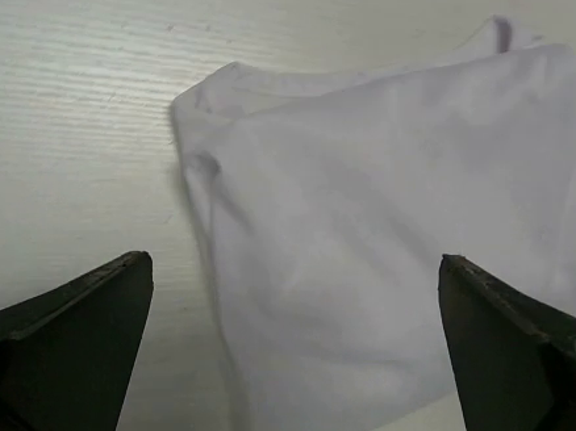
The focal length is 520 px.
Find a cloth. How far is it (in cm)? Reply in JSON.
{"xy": [334, 183], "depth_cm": 27.9}
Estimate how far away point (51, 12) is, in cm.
22.6
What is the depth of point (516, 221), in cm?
32.6
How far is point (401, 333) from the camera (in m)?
0.297
